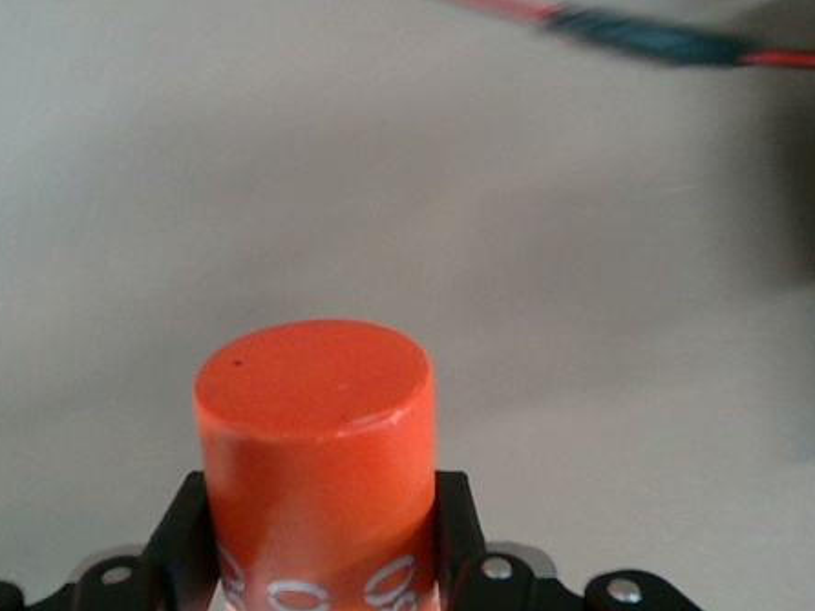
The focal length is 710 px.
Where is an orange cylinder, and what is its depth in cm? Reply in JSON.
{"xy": [317, 419], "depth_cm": 11.9}
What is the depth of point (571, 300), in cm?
24.4
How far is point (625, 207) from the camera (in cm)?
23.1
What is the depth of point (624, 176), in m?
0.227
